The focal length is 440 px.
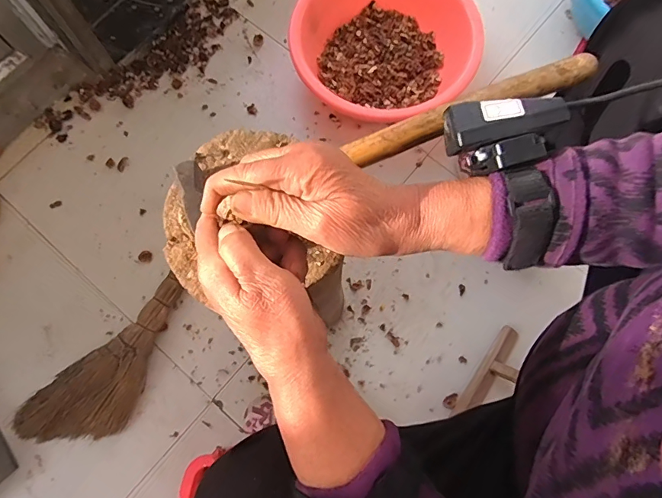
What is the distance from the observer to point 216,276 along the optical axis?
0.838ft

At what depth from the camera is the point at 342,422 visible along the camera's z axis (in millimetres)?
251

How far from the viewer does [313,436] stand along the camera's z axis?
0.24 metres

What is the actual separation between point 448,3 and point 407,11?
3.33 inches

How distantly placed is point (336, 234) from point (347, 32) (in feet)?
2.54

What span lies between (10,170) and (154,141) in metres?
0.28

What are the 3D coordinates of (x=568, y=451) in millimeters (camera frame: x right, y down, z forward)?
(127, 109, 234)

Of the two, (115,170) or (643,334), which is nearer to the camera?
(643,334)

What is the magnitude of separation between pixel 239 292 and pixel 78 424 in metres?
0.64

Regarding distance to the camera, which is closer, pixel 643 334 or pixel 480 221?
pixel 643 334

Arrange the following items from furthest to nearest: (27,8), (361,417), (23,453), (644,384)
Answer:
(27,8), (23,453), (361,417), (644,384)

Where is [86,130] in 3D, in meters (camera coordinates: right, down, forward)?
(-0.491, -0.236, 0.876)

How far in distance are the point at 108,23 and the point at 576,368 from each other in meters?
0.92

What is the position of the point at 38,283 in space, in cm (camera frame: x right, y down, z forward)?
(-53.9, 6.5, 79.3)

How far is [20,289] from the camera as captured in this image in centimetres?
79.1

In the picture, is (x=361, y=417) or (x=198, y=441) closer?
(x=361, y=417)

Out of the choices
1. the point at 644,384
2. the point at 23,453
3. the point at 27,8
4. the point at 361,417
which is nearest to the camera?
the point at 644,384

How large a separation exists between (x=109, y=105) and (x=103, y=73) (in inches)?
2.51

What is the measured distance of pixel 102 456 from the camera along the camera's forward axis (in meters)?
0.70

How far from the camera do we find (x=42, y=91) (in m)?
0.89

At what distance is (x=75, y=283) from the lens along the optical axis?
0.79 meters

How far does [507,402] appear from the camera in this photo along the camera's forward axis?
43.2cm

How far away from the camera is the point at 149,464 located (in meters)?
0.70
